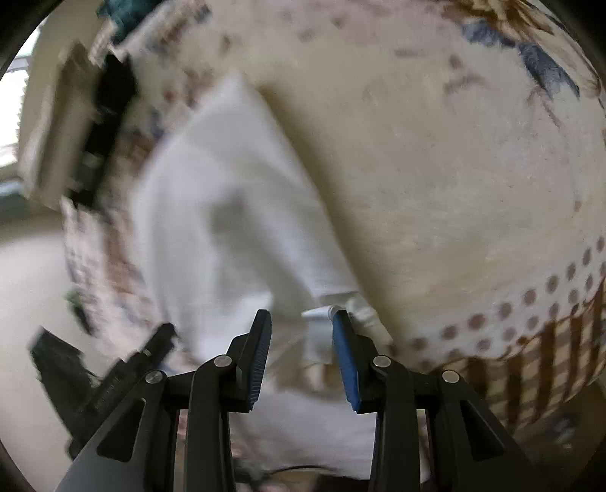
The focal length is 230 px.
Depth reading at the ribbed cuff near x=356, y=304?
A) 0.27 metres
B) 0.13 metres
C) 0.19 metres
B

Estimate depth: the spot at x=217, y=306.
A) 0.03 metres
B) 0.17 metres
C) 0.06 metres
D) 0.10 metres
B

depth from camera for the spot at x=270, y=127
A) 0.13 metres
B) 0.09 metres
A

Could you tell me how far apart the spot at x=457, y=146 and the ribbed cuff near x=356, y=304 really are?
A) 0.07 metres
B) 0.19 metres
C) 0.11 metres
C

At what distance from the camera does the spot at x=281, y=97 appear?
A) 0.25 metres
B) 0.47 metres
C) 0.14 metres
C

